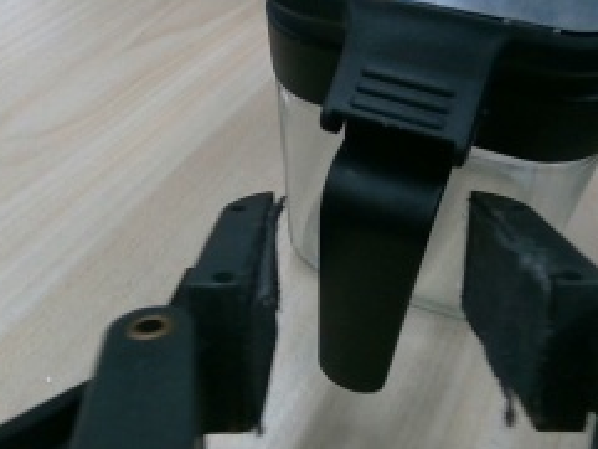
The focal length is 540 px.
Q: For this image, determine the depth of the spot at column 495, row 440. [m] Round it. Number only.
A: 0.13
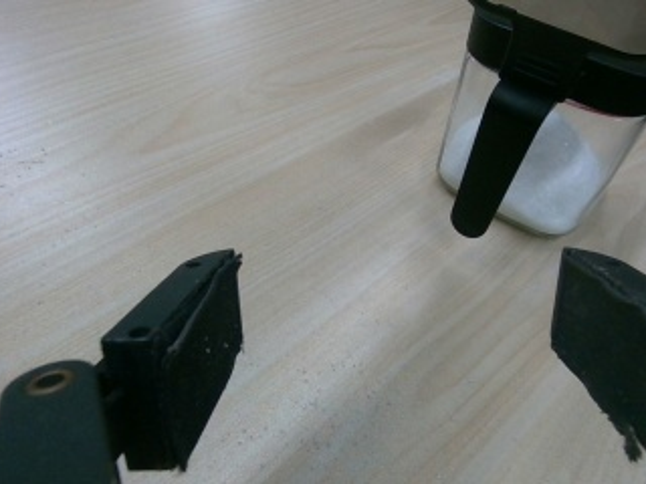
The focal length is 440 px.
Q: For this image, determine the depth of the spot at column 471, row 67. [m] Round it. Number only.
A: 0.16
